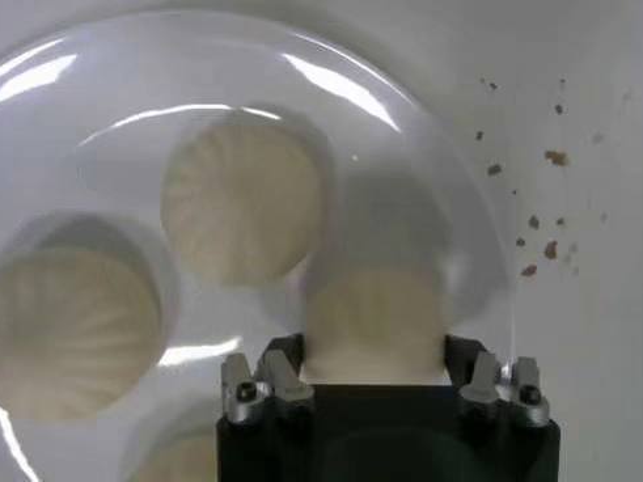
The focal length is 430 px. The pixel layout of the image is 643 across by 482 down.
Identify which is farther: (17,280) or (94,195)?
(94,195)

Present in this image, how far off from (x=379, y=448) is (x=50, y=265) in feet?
0.551

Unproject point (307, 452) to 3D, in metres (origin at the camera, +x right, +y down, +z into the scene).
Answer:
(-0.004, 0.064, 0.131)

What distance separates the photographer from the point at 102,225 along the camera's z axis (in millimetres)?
228

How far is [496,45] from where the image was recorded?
24.4 cm

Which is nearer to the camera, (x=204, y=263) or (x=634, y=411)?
(x=204, y=263)

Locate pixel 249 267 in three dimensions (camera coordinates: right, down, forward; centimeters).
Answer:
(-3.4, 1.3, 20.9)

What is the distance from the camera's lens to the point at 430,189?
9.08 inches

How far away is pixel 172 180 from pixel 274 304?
0.270 ft

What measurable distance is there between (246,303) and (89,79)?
0.134 metres

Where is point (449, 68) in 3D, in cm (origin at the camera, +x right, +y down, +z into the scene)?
(7.4, -9.9, 24.2)

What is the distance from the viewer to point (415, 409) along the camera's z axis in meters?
0.150

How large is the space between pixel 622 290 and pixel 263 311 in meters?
0.217

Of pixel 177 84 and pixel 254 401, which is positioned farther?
pixel 177 84

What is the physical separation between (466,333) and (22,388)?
215 mm

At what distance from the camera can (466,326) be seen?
23.6cm

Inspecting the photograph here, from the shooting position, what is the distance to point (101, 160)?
8.83 inches

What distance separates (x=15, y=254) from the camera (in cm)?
22.3

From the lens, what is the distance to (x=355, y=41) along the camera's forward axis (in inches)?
9.38

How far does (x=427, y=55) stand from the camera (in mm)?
242

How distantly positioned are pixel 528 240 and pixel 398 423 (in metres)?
0.154

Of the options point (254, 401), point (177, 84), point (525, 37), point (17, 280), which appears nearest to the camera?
point (254, 401)

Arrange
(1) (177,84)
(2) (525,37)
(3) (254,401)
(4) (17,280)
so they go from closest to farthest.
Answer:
(3) (254,401), (4) (17,280), (1) (177,84), (2) (525,37)
